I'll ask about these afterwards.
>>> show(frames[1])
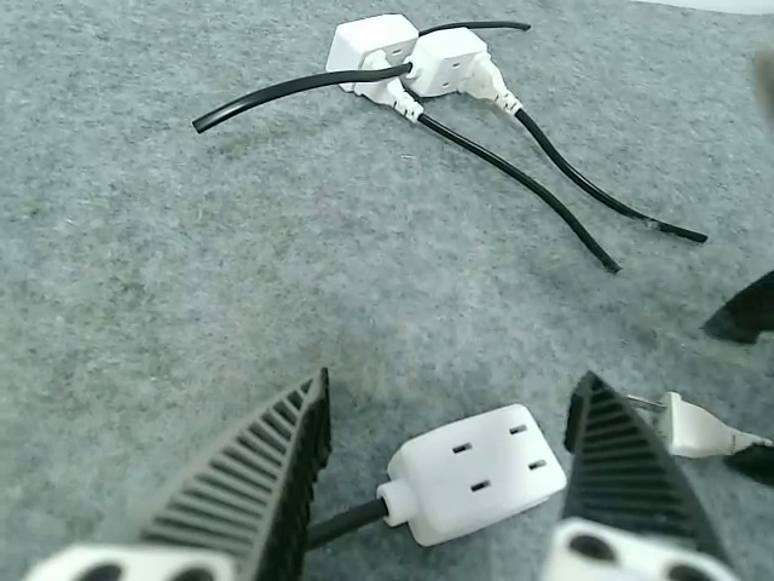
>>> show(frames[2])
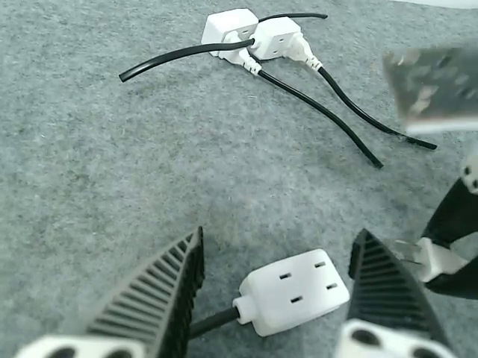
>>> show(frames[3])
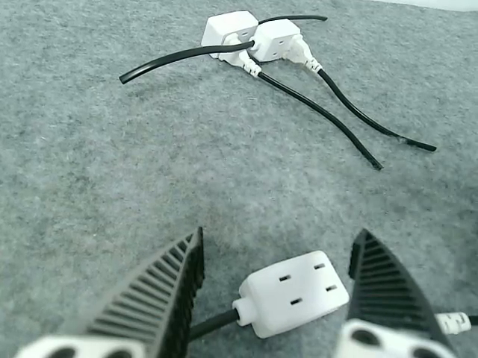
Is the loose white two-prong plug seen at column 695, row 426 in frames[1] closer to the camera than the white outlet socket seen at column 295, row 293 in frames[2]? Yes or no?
no
